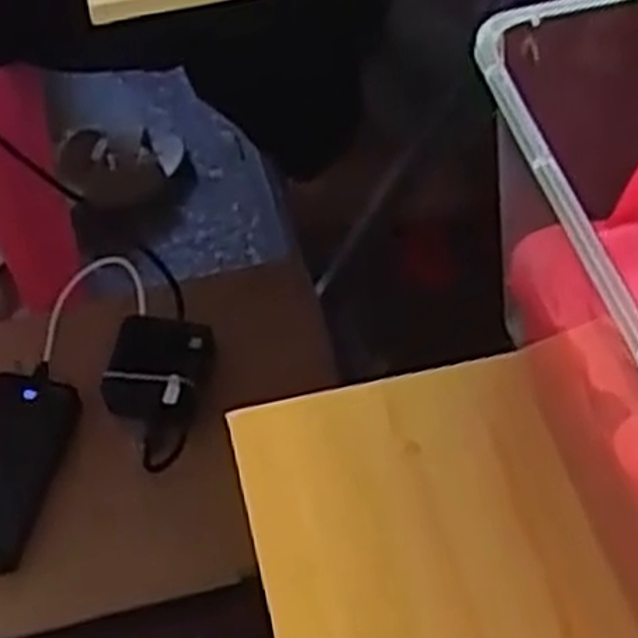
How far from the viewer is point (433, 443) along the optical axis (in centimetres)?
45.2

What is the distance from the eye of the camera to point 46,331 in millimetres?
875

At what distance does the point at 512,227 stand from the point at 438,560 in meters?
0.144

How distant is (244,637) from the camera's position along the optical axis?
731mm

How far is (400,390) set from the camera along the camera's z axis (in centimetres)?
46.8

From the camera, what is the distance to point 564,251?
46.0 cm

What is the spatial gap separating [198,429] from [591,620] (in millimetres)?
460

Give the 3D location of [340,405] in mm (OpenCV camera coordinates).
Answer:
(9, 38, 470)

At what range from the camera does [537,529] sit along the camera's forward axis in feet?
1.388

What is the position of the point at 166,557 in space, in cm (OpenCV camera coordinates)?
(-11.3, 17.6, 77.6)

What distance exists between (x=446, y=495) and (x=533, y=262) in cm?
10.7

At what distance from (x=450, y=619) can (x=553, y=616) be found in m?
0.041

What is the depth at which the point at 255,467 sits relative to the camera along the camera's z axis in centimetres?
46.3

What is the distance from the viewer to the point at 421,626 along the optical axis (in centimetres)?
43.2

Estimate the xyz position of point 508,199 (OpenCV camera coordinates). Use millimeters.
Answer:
(78, -49, 454)

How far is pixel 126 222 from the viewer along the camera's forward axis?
4.036ft

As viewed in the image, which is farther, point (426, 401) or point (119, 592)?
point (119, 592)

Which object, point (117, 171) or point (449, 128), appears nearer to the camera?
point (449, 128)

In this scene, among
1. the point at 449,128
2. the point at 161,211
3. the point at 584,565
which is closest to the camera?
the point at 584,565

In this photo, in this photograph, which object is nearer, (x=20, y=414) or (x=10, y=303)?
(x=20, y=414)

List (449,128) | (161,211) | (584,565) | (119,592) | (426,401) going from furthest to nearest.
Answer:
(161,211) > (449,128) > (119,592) > (426,401) > (584,565)

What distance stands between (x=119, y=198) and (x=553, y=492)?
0.940 meters

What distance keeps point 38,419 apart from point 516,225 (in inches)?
19.43
